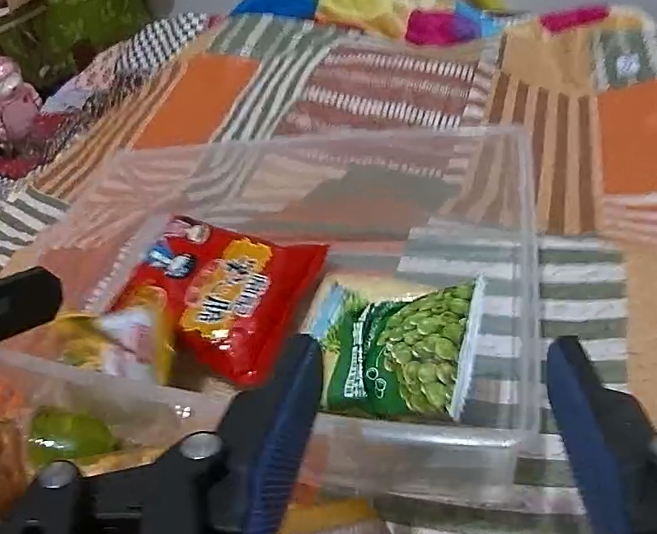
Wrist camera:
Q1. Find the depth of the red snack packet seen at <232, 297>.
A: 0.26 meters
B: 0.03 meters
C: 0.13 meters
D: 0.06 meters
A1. A

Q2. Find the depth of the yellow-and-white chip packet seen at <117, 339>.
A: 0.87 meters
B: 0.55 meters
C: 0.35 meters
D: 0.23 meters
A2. D

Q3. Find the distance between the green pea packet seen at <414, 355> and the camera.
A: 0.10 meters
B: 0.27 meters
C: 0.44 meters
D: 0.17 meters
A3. D

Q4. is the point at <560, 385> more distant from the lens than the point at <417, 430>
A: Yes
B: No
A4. B

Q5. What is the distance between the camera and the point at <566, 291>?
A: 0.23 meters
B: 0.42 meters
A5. A

